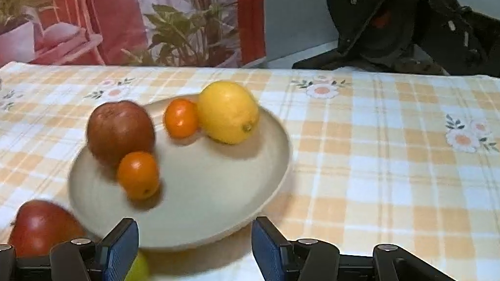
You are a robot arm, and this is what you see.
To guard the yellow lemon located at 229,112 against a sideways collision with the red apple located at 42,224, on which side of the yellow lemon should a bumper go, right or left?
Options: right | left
left
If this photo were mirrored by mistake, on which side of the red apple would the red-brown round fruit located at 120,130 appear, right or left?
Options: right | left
left
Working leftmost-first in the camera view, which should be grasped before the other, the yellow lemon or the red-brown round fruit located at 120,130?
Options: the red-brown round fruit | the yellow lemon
the red-brown round fruit
